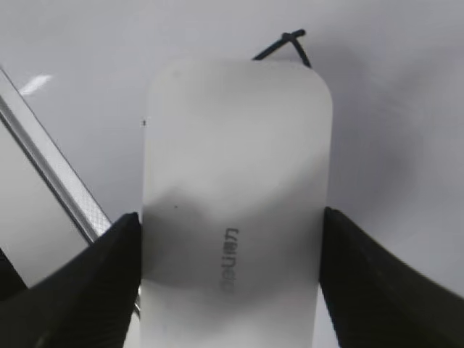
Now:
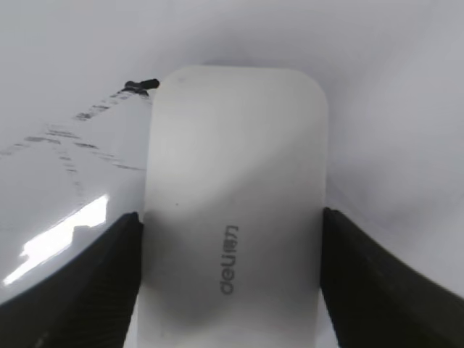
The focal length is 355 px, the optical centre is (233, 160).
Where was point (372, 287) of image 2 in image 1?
on the gripper
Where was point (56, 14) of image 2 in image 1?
out of view
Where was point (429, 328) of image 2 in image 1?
on the gripper
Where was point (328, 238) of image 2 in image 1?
on the gripper
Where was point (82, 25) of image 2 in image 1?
out of view
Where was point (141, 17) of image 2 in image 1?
out of view
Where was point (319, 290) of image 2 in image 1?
on the gripper
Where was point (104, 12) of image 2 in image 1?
out of view
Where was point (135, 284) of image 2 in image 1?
on the gripper
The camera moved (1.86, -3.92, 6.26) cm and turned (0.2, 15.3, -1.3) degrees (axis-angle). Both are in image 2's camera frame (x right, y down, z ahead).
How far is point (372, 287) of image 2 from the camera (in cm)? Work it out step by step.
In image 1: it moves with the camera, so can't triangulate
Depth ~ 8.1 cm
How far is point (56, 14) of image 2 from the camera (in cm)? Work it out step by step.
In image 1: out of view, so can't triangulate
Depth ~ 13.8 cm
